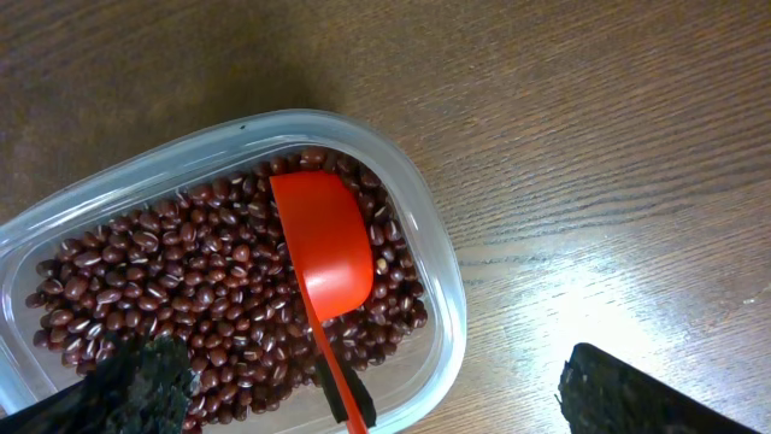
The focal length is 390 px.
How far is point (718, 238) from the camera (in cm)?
20.0
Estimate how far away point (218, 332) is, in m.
0.158
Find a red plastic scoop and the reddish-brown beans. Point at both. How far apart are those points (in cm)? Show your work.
Red plastic scoop: at (323, 254), depth ≈ 13.9 cm
Reddish-brown beans: at (182, 303), depth ≈ 15.3 cm
Gap across the image ≈ 6.1 cm
Depth gap = 15.3 - 13.9 = 1.4 cm
Straight-line distance = √(gap across the image² + depth gap²) = √(6.1² + 1.4²) = 6.3 cm
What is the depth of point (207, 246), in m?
0.151
